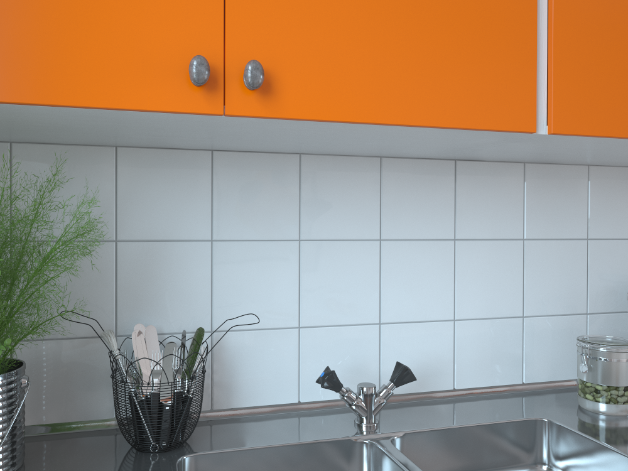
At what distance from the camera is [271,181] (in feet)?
3.83

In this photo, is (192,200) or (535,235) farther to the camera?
(535,235)

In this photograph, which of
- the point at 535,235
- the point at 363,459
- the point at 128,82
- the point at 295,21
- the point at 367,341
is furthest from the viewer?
the point at 535,235

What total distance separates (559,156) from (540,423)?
22.4 inches

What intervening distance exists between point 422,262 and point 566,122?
17.7 inches

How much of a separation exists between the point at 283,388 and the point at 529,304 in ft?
2.07

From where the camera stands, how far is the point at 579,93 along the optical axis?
96 centimetres

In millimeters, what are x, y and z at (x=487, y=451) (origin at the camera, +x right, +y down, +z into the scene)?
(348, 434, 1133)

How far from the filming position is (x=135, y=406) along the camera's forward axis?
1.00 meters

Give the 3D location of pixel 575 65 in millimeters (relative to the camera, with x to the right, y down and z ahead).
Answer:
(442, -287, 953)

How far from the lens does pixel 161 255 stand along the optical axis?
1102mm

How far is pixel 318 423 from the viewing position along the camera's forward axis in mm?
1113

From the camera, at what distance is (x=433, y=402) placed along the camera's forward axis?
1.25m

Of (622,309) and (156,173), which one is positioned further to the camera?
(622,309)

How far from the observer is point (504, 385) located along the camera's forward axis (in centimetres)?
134

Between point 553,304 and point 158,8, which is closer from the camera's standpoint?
point 158,8

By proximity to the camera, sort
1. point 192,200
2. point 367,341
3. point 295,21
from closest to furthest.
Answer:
point 295,21
point 192,200
point 367,341

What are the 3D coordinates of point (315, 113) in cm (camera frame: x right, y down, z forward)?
(0, -18, 82)

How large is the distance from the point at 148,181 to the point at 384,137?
469 millimetres

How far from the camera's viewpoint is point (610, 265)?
4.70ft

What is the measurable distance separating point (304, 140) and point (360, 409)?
0.53 meters

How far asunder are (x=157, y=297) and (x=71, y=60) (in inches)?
20.5

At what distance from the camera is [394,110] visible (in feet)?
2.81
